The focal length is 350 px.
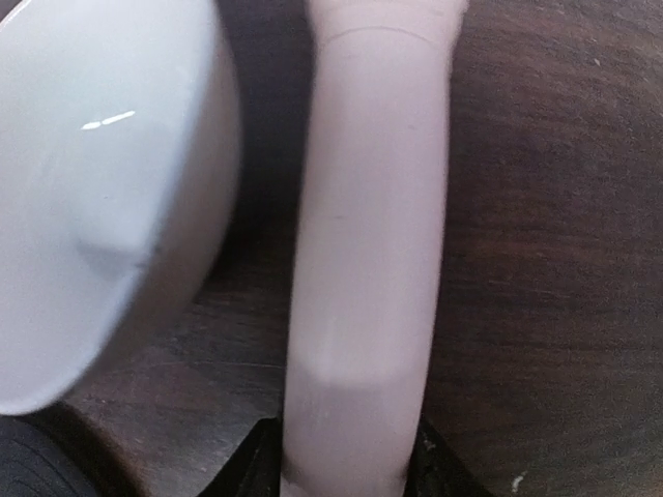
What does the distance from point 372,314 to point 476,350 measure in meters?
0.047

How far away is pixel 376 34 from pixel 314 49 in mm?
52

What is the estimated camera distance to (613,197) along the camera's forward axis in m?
0.097

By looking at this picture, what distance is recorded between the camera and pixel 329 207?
0.235 feet

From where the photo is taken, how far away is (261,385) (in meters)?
0.100

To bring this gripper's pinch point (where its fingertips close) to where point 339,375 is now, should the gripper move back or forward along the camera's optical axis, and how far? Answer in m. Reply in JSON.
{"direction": "back", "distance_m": 0.023}

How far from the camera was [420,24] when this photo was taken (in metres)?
0.073

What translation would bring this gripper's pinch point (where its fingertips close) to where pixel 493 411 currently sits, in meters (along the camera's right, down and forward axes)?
(0.046, -0.004, 0.000)

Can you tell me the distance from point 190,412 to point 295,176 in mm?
85

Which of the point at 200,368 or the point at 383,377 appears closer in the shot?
the point at 383,377

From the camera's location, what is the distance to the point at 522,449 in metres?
0.089

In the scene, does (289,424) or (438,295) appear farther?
(438,295)

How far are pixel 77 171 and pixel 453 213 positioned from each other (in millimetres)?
127

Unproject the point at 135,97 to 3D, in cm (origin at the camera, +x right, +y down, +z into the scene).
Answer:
(-6.4, -4.7, 9.3)

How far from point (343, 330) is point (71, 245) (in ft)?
0.313

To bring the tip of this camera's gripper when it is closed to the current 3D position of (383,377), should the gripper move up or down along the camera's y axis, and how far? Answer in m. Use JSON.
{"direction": "up", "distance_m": 0.027}

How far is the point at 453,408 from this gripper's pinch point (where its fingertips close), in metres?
0.034

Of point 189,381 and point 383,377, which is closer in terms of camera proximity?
point 383,377

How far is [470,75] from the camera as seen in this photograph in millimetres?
108

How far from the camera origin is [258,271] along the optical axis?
10.5 cm

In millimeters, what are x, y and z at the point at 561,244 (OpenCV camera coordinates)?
(72, 0, 97)

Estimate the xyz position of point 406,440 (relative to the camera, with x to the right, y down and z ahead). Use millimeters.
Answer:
(16, 45, 71)

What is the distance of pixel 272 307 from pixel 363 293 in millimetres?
43

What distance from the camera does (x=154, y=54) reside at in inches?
3.11

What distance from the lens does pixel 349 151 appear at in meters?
0.071
